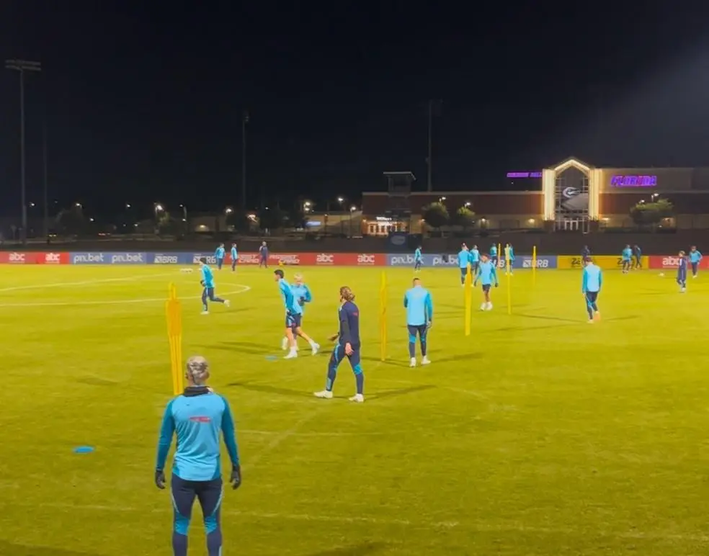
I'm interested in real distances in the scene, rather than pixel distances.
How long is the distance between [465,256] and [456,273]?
57.0ft

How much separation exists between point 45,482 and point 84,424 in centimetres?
280

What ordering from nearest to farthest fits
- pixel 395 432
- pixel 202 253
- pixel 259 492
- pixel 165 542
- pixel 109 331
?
pixel 165 542 < pixel 259 492 < pixel 395 432 < pixel 109 331 < pixel 202 253

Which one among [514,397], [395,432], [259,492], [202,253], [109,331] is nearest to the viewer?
[259,492]

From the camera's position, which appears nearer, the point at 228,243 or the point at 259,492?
the point at 259,492

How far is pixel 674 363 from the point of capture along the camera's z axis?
679 inches

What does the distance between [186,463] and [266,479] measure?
3377 mm

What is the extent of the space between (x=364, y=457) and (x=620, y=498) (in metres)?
3.21

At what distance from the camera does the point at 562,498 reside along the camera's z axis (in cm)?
864

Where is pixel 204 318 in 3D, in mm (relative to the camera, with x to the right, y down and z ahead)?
(-4935, 1344, 25969)

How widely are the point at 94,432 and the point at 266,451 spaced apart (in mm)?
2836

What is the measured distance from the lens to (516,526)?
7852mm

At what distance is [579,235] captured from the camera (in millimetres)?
76062

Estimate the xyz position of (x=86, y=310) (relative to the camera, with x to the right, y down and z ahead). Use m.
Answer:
(-9.79, 1.20, 28.70)

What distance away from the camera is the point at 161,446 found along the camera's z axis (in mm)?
6355

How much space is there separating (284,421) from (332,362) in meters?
1.58

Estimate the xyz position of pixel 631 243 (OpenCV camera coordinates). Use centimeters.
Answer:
(2617, -330, 7431)

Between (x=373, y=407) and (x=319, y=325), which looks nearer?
(x=373, y=407)

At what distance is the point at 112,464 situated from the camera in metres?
10.0

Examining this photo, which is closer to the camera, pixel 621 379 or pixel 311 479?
pixel 311 479

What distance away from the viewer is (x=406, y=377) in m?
15.7

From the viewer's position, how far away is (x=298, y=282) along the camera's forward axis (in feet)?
58.6

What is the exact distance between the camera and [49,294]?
35406mm
